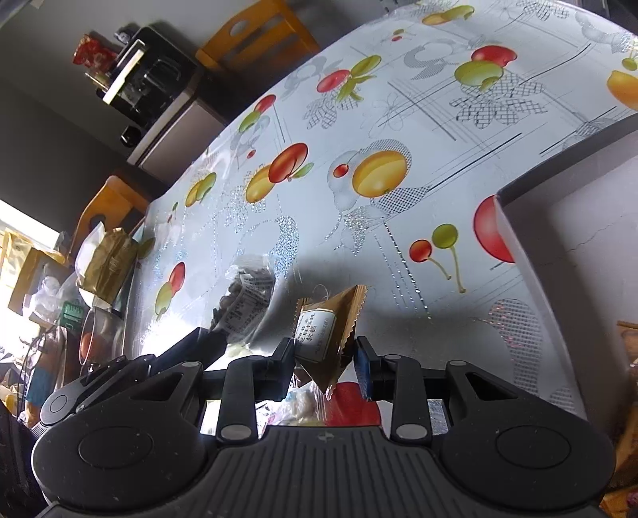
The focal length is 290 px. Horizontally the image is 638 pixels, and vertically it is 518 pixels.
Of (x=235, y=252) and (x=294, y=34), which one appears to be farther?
(x=294, y=34)

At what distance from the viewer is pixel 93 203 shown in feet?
1.95

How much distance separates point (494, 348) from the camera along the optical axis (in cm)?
15.0

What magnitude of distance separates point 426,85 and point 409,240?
0.628 feet

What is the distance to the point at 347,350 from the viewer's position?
0.438 feet

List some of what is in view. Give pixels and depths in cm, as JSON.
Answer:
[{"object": "seed bag", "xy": [247, 293], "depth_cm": 21.1}, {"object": "gold bag", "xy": [107, 259], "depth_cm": 48.9}, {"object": "open white box", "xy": [514, 243], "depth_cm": 13.4}, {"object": "brown snack packet", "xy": [325, 325], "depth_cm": 13.9}]

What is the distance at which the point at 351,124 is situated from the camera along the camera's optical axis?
0.990 feet

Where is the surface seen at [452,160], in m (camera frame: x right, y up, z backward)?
(0.103, 0.090, -0.213)

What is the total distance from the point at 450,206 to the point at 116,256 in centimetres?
60.7

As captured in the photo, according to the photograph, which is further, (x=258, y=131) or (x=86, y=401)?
(x=258, y=131)

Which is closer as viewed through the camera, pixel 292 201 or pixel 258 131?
pixel 292 201

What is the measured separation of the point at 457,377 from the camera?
0.252 feet

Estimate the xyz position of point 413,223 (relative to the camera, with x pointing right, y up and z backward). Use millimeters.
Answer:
(66, 37, -214)

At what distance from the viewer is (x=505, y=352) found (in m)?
0.14

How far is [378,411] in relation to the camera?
17.6 centimetres

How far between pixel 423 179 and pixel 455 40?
0.24m

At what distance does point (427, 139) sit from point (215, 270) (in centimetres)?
27.4

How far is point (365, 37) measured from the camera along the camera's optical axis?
38.4 centimetres
